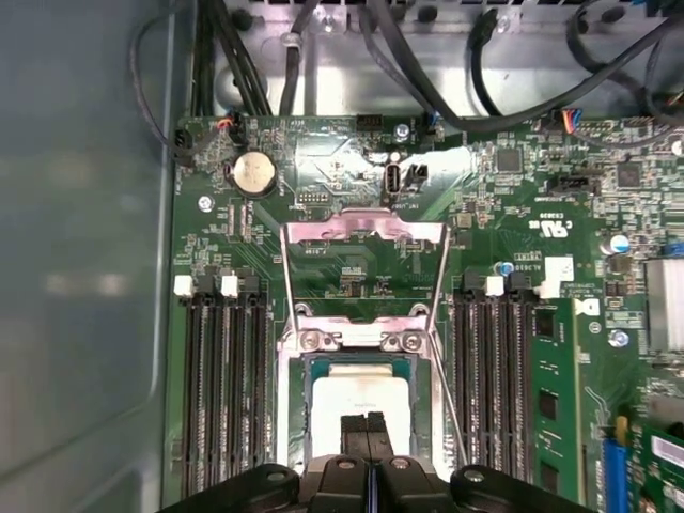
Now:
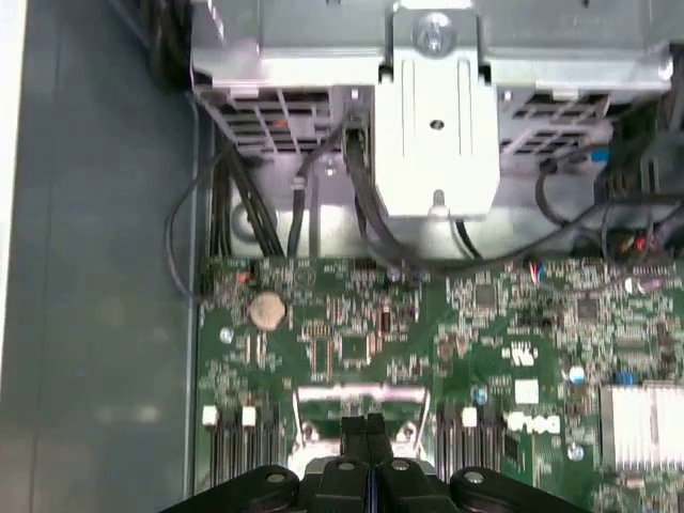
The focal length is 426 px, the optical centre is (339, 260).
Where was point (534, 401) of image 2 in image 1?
[569, 279]
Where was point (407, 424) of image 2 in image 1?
[419, 306]
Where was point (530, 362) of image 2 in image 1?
[563, 234]
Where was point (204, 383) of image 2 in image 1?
[180, 259]
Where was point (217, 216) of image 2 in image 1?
[199, 82]
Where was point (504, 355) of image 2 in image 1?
[533, 226]
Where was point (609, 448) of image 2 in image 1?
[659, 332]
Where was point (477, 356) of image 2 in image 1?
[500, 226]
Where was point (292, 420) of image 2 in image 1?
[282, 302]
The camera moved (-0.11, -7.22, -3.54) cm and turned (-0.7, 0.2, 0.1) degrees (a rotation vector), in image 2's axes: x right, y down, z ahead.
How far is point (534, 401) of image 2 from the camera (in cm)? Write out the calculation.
Match in image 1: (569, 279)
Lens distortion: small
Without the rotation = (569, 279) rotated by (0.7, -0.2, -0.1) degrees = (567, 273)
Shift in y = 273 - 401 = -128 px
Pixels from centre = 273 - 260 = 13 px
Depth = (focal length * move down - pixels from centre * move ahead) / shift = (426 * (-7.22) - 13 * (-3.54)) / (-128) = (-3075.72 - (-46.02)) / (-128) = -3029.7 / (-128) = 23.7 cm
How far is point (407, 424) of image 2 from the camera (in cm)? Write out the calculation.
Match in image 1: (419, 306)
Lens distortion: small
Without the rotation = (419, 306) rotated by (0.7, -0.2, -0.1) degrees = (417, 301)
Shift in y = 301 - 424 = -123 px
Pixels from centre = 301 - 260 = 41 px
Depth = (focal length * move down - pixels from centre * move ahead) / shift = (426 * (-7.22) - 41 * (-3.54)) / (-123) = (-3075.72 - (-145.14)) / (-123) = -2930.58 / (-123) = 23.8 cm
